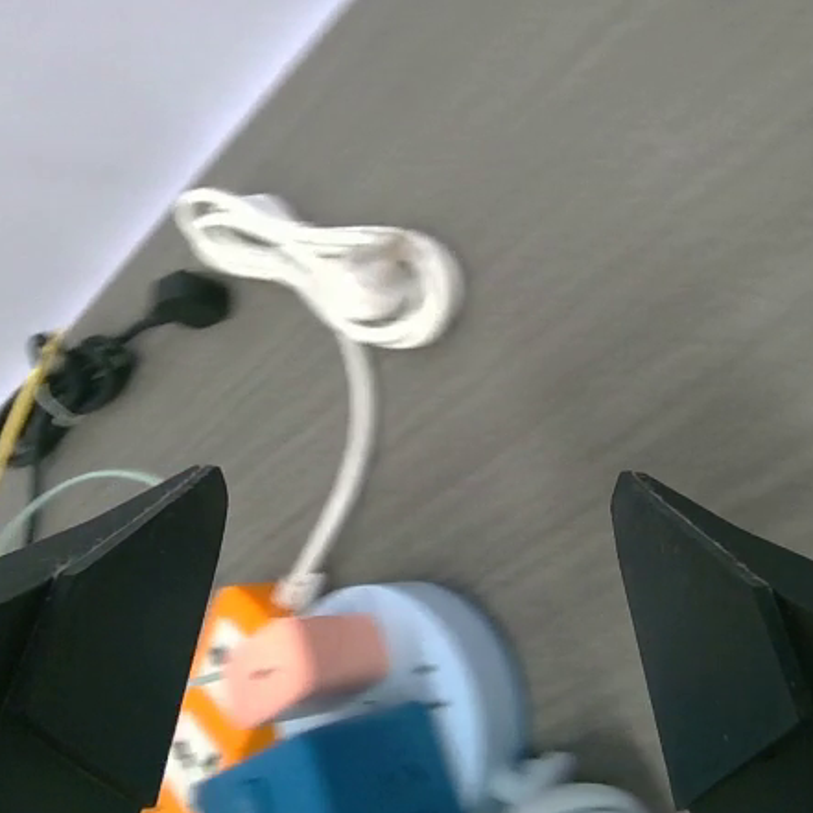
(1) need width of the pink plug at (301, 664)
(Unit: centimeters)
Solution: Approximately 3.1 centimeters
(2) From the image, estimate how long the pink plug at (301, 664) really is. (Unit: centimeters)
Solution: Approximately 5.8 centimeters
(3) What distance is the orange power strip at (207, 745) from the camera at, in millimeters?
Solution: Approximately 314 millimeters
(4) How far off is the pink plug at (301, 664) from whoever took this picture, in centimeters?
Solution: Approximately 23.3 centimeters
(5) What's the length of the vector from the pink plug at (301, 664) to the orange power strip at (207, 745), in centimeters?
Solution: Approximately 11.8 centimeters
